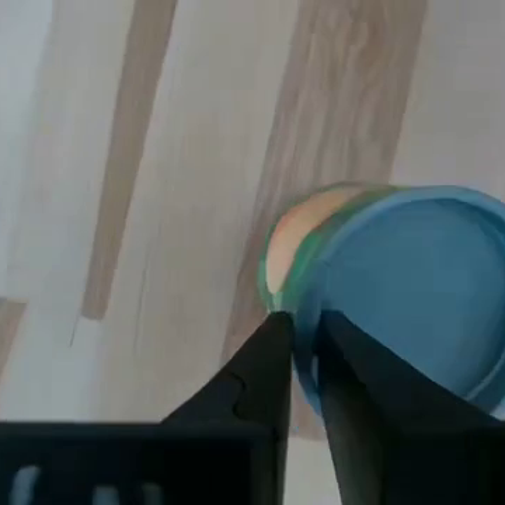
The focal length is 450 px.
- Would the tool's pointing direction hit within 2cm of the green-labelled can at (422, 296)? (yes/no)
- no
